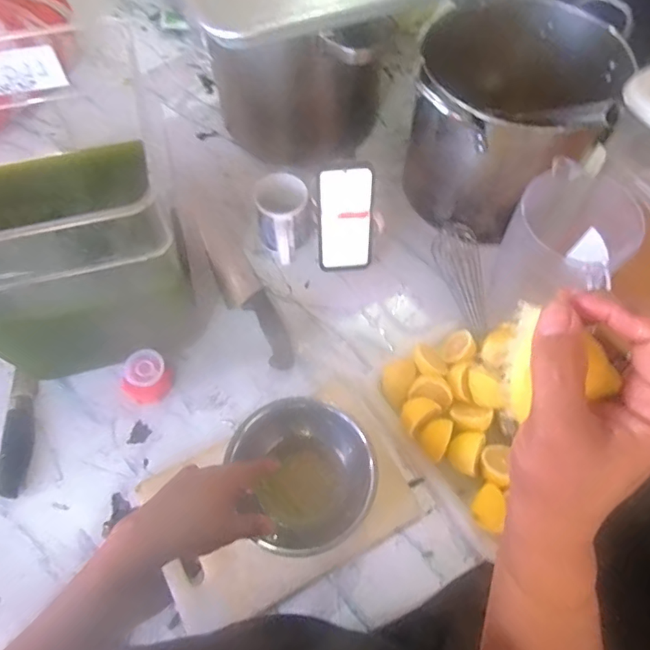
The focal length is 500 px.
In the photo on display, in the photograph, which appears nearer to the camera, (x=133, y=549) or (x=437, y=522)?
(x=133, y=549)

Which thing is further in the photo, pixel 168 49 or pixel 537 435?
pixel 168 49

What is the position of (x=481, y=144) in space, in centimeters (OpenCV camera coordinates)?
(20.3, -23.3, 64.3)

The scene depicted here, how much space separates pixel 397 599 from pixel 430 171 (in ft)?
1.96

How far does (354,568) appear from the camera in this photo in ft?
1.92

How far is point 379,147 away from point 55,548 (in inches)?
30.85

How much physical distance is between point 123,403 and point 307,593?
33.9cm

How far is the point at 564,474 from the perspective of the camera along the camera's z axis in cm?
20.9

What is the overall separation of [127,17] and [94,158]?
2.012ft

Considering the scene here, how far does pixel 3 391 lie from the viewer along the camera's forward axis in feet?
2.25

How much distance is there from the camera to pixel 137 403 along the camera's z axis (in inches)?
26.53

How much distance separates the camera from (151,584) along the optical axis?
0.56 metres

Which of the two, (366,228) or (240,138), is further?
(240,138)

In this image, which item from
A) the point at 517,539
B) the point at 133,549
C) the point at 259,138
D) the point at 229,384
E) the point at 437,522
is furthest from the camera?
the point at 259,138

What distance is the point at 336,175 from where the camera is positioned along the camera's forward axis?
66.4 cm

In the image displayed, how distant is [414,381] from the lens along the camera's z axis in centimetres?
66.0

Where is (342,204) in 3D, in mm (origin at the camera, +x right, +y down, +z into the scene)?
(25, -169, 703)

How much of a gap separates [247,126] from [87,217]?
507 mm

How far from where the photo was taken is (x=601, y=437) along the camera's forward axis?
0.678 feet

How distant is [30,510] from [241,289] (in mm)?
396

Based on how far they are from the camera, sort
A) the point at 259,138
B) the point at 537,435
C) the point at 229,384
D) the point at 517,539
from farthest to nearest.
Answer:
the point at 259,138 → the point at 229,384 → the point at 517,539 → the point at 537,435

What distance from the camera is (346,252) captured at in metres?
0.76

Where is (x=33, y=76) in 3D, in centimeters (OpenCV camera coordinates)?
(-33.0, -28.3, 57.6)
